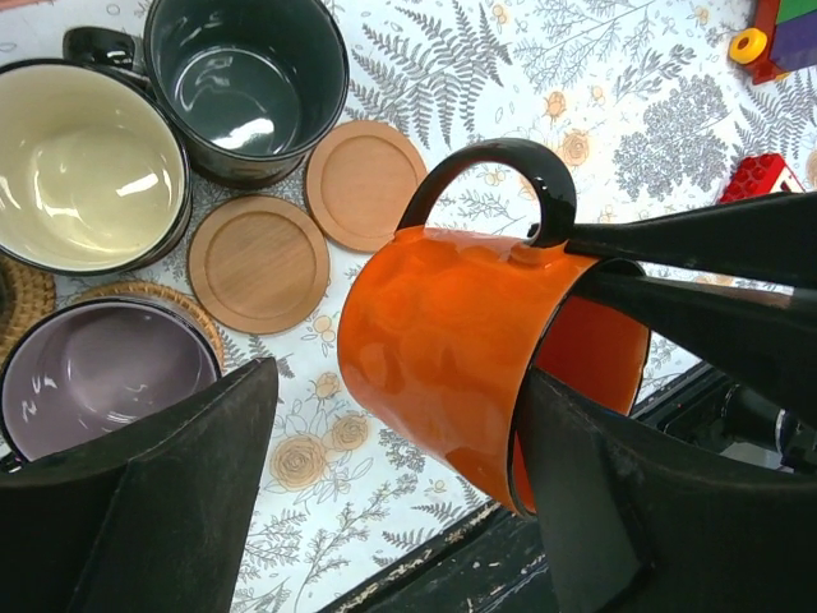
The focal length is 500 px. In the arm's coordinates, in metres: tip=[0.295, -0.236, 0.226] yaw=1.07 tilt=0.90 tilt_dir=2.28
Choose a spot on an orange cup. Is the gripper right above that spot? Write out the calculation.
Orange cup: pixel (452, 312)
Where the gripper would land: (367, 360)
Offset right in the picture ≈ 0.015 m
Offset up in the picture ≈ 0.018 m
Picture right, in the arm's axes = (cos(yaw), sin(yaw)) = (cos(1.07), sin(1.07)) = (0.480, 0.877)
Picture up, in the arm's axes = (-sin(yaw), cos(yaw)) = (-0.877, 0.480)
Move = offset right × picture right + offset up × picture up = 0.015 × (0.480, 0.877) + 0.018 × (-0.877, 0.480) = (-0.009, 0.022) m
Goal = tip + move = (0.295, -0.236) + (-0.009, 0.022) = (0.286, -0.214) m
Distance to move = √((-0.009)² + 0.022²) = 0.024 m
Lined up (within 0.02 m)? 0.024 ≥ 0.02, so no
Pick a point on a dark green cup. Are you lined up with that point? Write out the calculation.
Dark green cup: pixel (248, 75)
Where the gripper would land: (367, 360)
Offset right in the picture ≈ -0.020 m
Offset up in the picture ≈ 0.152 m
Picture right, in the arm's axes = (cos(yaw), sin(yaw)) = (cos(1.07), sin(1.07)) = (0.480, 0.877)
Picture up, in the arm's axes = (-sin(yaw), cos(yaw)) = (-0.877, 0.480)
Move = offset right × picture right + offset up × picture up = -0.020 × (0.480, 0.877) + 0.152 × (-0.877, 0.480) = (-0.143, 0.055) m
Goal = tip + move = (0.295, -0.236) + (-0.143, 0.055) = (0.152, -0.181) m
Distance to move = √((-0.143)² + 0.055²) = 0.153 m
Lined up (within 0.02 m)? 0.153 ≥ 0.02, so no
